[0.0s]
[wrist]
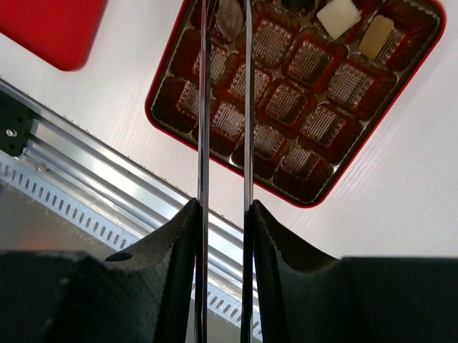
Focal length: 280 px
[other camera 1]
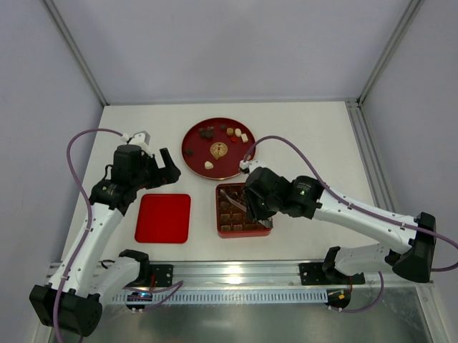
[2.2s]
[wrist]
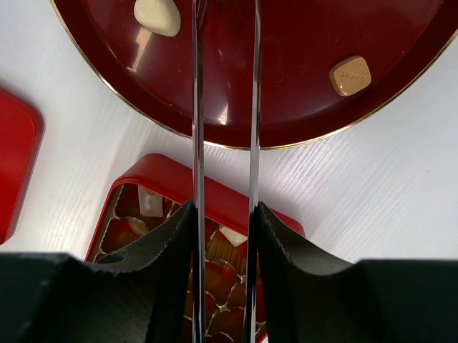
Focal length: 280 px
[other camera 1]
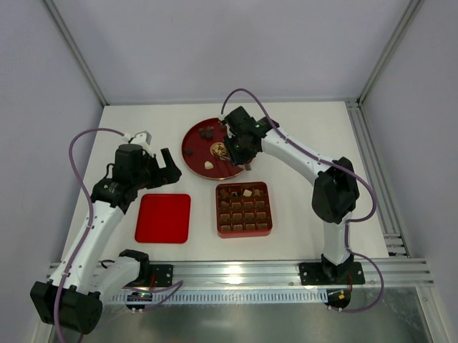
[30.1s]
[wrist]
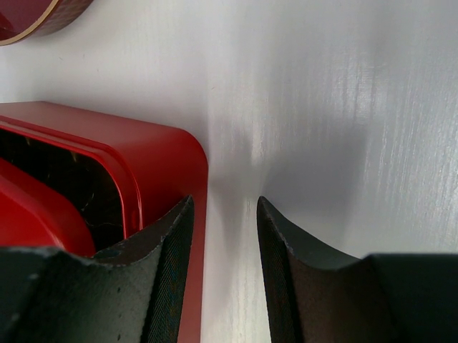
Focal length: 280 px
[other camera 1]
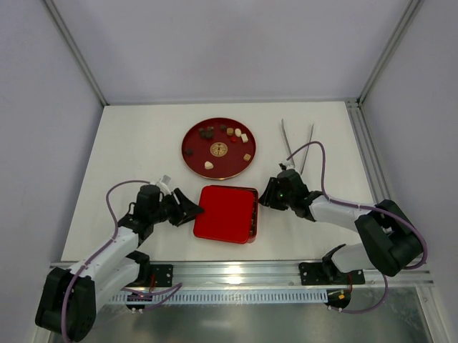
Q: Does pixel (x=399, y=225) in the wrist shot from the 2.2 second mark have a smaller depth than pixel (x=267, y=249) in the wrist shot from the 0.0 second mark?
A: No.
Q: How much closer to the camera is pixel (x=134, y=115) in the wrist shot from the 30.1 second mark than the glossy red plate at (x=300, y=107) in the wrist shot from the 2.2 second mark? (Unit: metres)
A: 0.049 metres.
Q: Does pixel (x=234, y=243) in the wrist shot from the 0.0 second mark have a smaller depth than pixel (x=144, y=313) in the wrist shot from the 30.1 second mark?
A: No.
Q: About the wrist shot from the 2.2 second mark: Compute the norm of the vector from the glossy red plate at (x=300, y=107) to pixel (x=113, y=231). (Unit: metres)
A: 0.198 metres.
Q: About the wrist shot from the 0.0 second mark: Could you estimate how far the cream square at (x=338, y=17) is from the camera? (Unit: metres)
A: 0.230 metres.
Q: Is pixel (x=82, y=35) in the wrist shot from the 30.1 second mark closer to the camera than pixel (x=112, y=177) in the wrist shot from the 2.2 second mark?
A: Yes.
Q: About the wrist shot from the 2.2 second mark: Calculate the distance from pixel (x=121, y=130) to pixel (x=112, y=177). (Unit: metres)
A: 0.051 metres.
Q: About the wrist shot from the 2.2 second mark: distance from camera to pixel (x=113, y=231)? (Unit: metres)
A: 0.254 metres.
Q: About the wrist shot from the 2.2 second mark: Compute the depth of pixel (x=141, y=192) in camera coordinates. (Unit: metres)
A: 0.243 metres.
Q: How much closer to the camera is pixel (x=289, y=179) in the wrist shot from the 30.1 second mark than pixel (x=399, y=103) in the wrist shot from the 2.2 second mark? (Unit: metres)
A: 0.087 metres.
